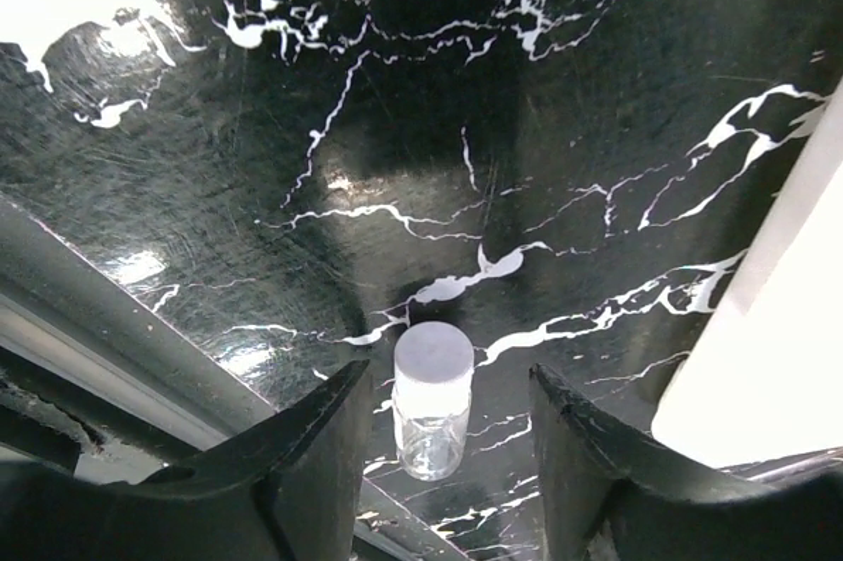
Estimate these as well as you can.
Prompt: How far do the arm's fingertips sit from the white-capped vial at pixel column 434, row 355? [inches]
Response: approx. 0.5 in

